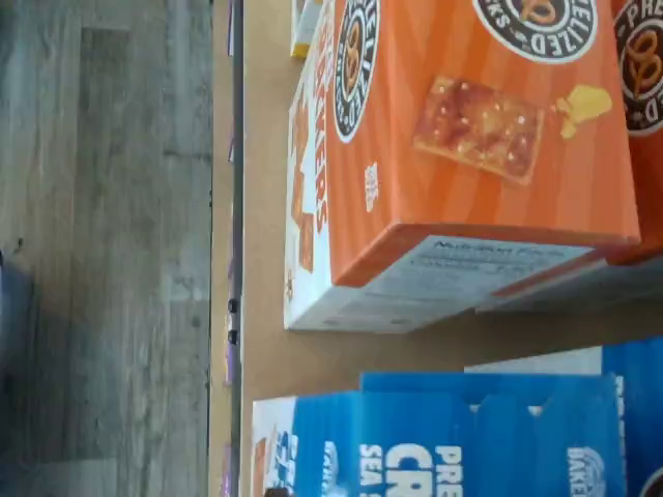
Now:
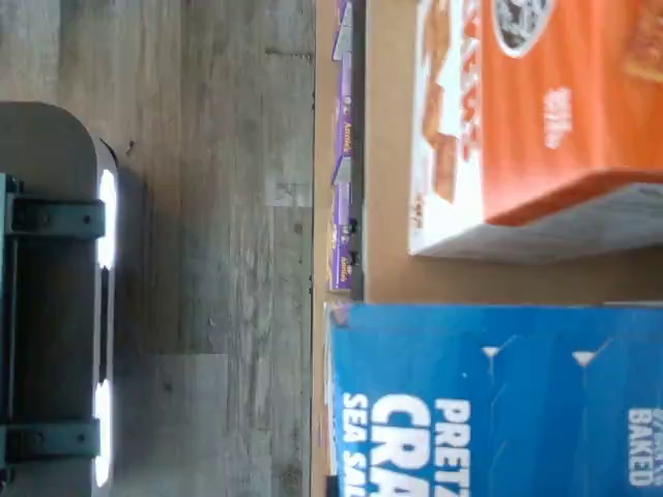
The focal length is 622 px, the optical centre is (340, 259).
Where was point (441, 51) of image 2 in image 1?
[303, 144]
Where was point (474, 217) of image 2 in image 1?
[326, 282]
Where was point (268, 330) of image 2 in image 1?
[162, 430]
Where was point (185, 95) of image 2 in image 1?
[80, 194]
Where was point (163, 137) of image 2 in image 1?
[54, 234]
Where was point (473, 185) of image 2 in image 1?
[326, 254]
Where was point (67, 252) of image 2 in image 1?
out of view
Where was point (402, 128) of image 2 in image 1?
[277, 213]
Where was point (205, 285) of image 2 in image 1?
[94, 386]
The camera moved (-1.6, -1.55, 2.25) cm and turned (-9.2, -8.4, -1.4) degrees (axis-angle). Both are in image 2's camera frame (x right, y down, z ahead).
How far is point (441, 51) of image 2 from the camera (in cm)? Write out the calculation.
Same point in image 1: (303, 144)
Lens distortion: small
With the camera's turn undone = (303, 144) rotated by (9.2, 8.4, 1.4) degrees = (399, 36)
Disparity in x = 399 - 441 = -42 px
Pixels from centre = 399 - 340 = 59 px
Depth = (focal length × move right - pixels from centre × move ahead) / disparity = (622 × (-1.6) - 59 × 2.25) / (-42) = (-995.2 - 132.75) / (-42) = -1127.95 / (-42) = 26.9 cm
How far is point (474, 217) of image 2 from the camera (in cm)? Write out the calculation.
Same point in image 1: (326, 282)
Lens distortion: small
With the camera's turn undone = (326, 282) rotated by (9.2, 8.4, 1.4) degrees = (419, 182)
Disparity in x = 419 - 474 = -55 px
Pixels from centre = 419 - 340 = 79 px
Depth = (focal length × move right - pixels from centre × move ahead) / disparity = (622 × (-1.6) - 79 × 2.25) / (-55) = (-995.2 - 177.75) / (-55) = -1172.95 / (-55) = 21.3 cm
